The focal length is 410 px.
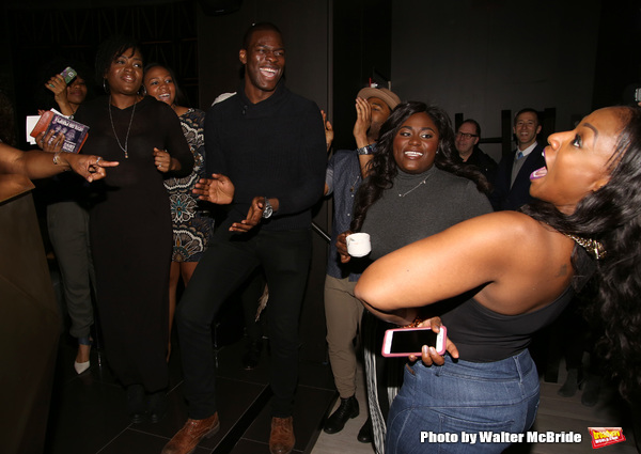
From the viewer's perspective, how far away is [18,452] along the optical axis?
1063 millimetres

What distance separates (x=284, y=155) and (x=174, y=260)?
109 centimetres

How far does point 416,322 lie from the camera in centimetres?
121

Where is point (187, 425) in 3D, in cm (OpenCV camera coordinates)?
(-70, 104, 214)

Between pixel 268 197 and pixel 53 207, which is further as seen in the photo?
pixel 53 207

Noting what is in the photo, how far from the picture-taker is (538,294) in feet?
3.23

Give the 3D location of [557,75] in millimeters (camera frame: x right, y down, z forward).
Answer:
(3341, -2142, 5777)

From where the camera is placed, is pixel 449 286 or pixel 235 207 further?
pixel 235 207

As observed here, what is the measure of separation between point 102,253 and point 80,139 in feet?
2.14

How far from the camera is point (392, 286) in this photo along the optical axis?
96 centimetres

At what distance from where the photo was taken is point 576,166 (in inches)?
36.2

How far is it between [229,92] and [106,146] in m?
1.19

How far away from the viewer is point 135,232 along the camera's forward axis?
2.26m

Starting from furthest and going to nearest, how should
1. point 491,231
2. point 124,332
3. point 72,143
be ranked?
point 124,332 → point 72,143 → point 491,231

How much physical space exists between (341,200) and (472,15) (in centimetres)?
520

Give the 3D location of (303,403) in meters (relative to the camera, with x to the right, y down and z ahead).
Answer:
(-0.11, 1.17, 2.71)

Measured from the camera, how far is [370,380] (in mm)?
1873

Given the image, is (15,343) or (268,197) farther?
(268,197)

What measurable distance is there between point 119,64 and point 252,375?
218 centimetres

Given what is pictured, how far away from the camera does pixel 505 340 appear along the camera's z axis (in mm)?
1113

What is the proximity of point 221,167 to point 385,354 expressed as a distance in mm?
1525

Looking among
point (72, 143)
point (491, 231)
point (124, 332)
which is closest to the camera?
point (491, 231)

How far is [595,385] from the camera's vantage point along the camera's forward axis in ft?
9.45
